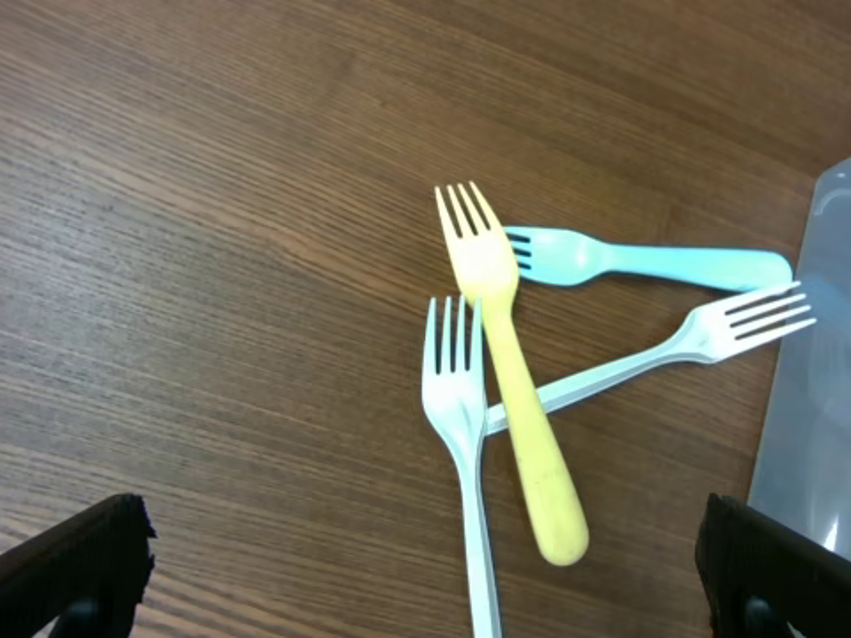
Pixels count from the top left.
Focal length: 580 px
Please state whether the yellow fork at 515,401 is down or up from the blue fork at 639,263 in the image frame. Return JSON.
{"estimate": "down"}
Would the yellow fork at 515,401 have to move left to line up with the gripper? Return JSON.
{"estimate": true}
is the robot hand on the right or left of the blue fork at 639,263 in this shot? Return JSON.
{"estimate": "left"}
